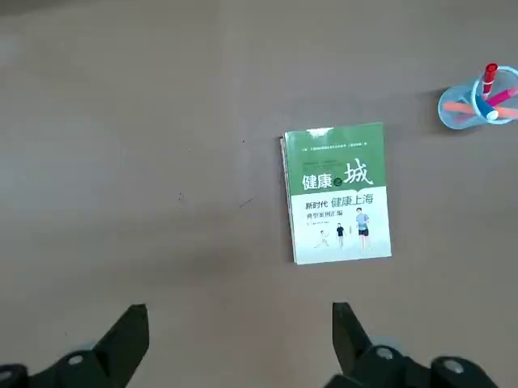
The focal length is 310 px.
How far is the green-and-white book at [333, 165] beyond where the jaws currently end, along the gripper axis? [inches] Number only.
16.0
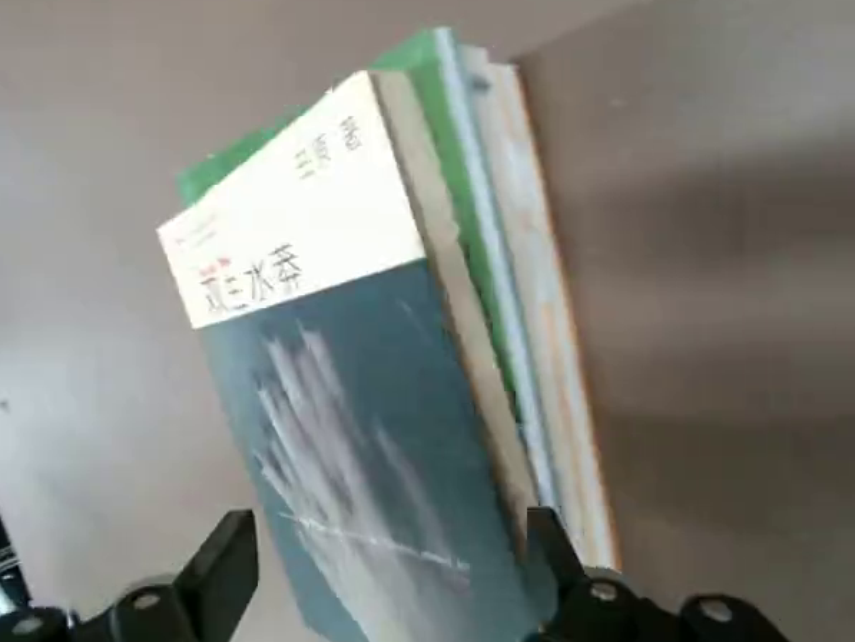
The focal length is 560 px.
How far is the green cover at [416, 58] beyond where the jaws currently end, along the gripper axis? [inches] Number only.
0.4
